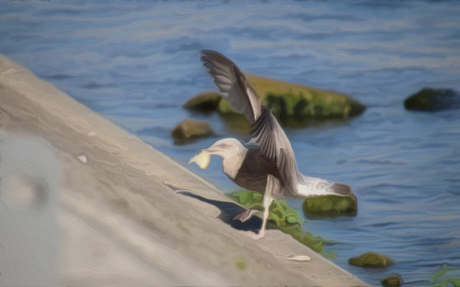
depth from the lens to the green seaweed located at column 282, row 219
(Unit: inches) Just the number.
102
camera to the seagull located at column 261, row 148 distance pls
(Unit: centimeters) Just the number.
247
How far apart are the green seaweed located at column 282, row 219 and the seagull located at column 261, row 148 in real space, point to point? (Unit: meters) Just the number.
0.25
